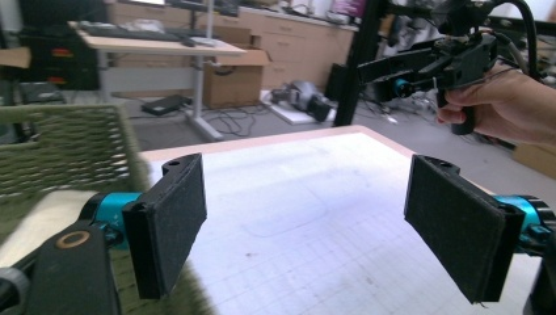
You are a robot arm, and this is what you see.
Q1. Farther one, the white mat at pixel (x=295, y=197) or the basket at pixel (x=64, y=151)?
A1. the white mat

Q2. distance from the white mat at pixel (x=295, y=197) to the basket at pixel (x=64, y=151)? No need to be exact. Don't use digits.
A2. thirty-two centimetres

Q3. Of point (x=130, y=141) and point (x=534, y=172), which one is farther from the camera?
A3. point (x=534, y=172)

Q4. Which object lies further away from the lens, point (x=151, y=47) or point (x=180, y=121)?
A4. point (x=180, y=121)

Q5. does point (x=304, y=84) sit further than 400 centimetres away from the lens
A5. no

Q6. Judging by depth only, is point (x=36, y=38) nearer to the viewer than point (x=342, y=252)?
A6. no

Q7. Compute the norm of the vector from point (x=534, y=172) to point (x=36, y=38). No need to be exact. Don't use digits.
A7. four hundred thirty centimetres

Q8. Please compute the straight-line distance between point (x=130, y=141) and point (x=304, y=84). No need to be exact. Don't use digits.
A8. two hundred seventy-two centimetres

